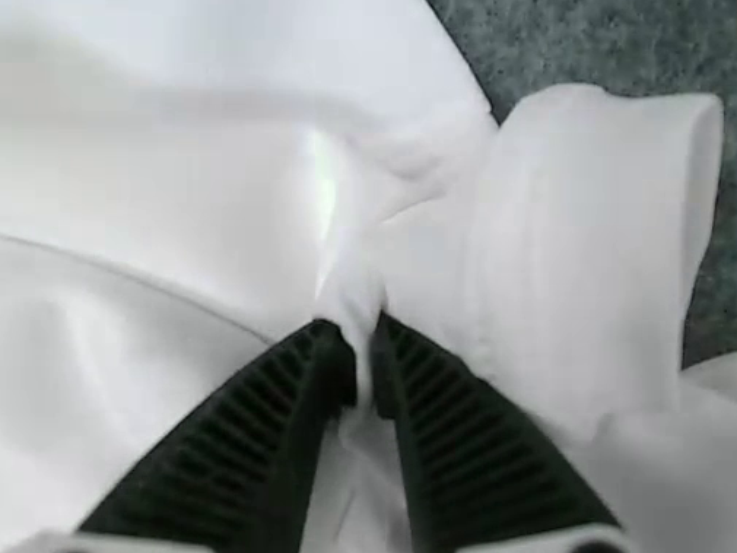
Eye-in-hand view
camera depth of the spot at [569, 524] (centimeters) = 8.2
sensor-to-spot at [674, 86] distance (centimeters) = 12.8
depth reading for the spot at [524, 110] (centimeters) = 12.8
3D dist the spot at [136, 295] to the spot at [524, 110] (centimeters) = 8.7
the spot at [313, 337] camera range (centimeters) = 12.6
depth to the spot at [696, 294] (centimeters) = 13.7
